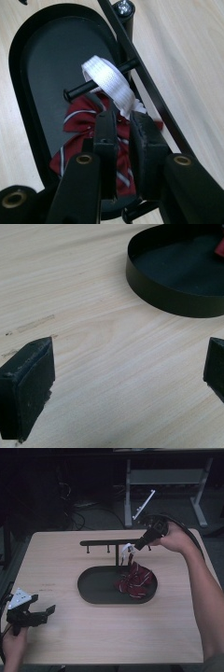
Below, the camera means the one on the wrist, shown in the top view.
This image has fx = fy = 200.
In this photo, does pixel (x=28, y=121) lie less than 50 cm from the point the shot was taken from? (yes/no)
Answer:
Yes
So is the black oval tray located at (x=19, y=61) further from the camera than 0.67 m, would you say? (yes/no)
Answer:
No
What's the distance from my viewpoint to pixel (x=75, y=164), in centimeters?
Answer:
6.6 cm from the camera.
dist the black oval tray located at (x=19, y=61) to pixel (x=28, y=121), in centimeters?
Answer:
About 9.9 cm.
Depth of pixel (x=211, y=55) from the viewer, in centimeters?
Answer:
Around 29.6 cm.
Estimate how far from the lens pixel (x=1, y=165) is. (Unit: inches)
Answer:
It's about 11.3 in away.
